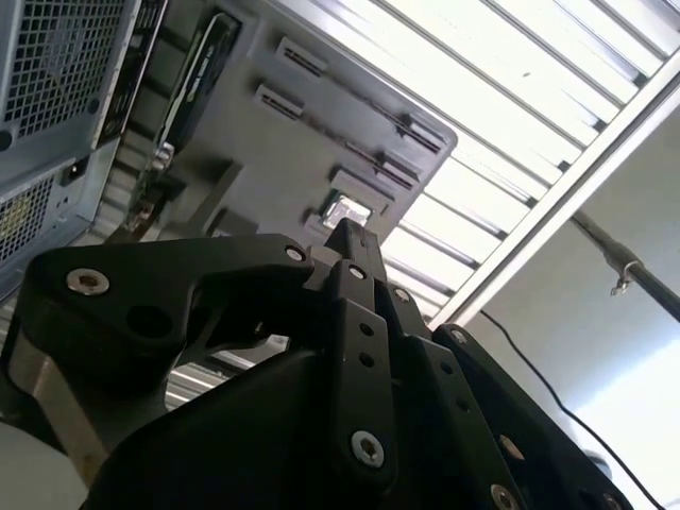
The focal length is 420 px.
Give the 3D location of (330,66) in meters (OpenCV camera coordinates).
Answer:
(-0.006, -0.140, 0.312)

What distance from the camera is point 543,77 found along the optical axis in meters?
0.324

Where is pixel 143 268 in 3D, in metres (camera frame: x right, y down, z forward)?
(-0.037, 0.003, 0.080)

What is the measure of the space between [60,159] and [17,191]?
0.125ft

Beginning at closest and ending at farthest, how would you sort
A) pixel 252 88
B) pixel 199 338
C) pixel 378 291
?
1. pixel 199 338
2. pixel 378 291
3. pixel 252 88

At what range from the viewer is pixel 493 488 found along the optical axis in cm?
6.4

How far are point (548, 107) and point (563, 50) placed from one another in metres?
0.042

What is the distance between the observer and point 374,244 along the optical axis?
150mm

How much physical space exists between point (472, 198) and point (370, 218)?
0.095 m

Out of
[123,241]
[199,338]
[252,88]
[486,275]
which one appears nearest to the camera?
[199,338]

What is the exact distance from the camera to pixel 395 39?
311mm

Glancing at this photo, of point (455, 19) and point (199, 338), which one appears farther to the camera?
point (455, 19)

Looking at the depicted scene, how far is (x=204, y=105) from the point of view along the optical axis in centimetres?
29.5

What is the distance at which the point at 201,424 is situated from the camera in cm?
6.2

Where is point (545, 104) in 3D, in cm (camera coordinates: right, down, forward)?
(16.6, -12.0, 33.5)

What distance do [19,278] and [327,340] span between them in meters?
0.310

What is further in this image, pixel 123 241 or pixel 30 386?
pixel 123 241

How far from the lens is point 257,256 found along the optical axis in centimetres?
10.0

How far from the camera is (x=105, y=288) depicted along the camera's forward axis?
0.071m

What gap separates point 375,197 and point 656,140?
0.547 meters

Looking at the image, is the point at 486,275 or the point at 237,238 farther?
the point at 486,275

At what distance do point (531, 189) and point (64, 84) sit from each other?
13.94 inches

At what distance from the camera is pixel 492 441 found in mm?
74
